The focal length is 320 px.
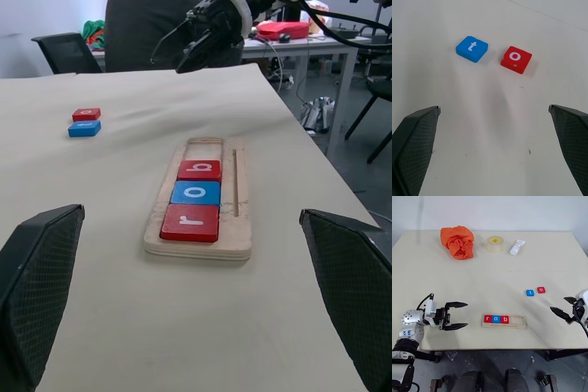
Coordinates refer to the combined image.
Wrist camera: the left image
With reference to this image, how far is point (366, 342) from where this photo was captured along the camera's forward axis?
72mm

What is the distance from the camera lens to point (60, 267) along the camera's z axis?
0.251 feet

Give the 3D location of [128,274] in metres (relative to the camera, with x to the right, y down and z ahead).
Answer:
(-0.034, 0.040, 0.160)

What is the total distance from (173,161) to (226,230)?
0.10m

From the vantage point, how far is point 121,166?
273 mm

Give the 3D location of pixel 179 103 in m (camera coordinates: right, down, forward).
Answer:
(-0.023, -0.126, 0.434)

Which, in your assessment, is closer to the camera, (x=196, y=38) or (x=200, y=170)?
(x=200, y=170)

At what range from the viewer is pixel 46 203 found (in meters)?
0.22

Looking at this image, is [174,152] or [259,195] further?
[174,152]

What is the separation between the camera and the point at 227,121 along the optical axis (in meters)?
0.36

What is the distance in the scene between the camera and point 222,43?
1.162ft

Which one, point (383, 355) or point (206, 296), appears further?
point (206, 296)

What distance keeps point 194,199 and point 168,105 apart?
25.3 cm

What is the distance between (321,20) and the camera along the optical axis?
0.40m

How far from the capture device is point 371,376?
0.07m

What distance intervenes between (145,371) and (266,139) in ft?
0.84

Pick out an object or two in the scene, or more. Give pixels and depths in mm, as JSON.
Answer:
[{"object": "tray", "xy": [199, 241], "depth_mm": 176}]

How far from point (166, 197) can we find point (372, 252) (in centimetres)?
15.7
